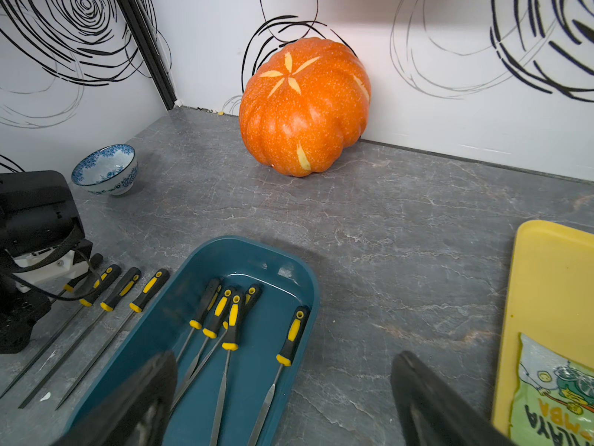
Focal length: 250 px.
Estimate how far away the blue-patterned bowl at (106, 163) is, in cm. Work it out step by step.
True size ≈ 12.6 cm
Opposite edges: (74, 169), (137, 169)
Size in pixels = 137 - 74 = 63 px
Distance from the camera = focal length × true size / size in pixels = 250 × 12.6 / 63 = 50.0 cm
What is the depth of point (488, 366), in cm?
25.1
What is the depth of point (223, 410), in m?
0.254
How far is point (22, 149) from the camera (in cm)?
52.3
